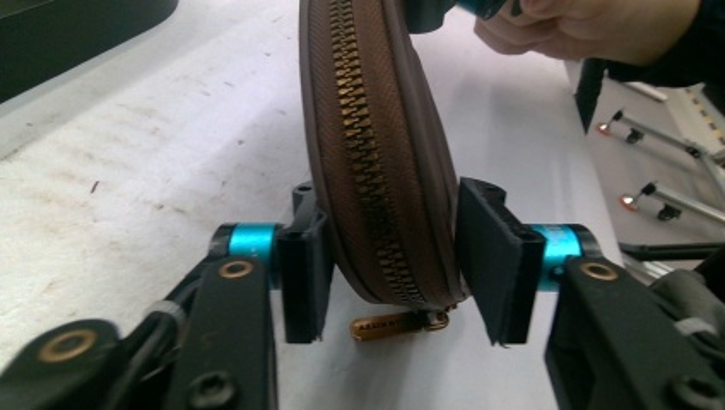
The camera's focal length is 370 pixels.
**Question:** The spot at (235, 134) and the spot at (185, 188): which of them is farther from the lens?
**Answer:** The spot at (235, 134)

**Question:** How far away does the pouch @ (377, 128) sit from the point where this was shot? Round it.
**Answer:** 8 cm

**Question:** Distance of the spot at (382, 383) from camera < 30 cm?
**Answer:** Yes

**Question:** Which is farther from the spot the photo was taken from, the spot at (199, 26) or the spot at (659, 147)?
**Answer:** The spot at (659, 147)

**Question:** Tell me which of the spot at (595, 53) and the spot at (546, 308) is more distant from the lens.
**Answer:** The spot at (595, 53)

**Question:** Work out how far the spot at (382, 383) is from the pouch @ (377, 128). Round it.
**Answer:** 8 cm

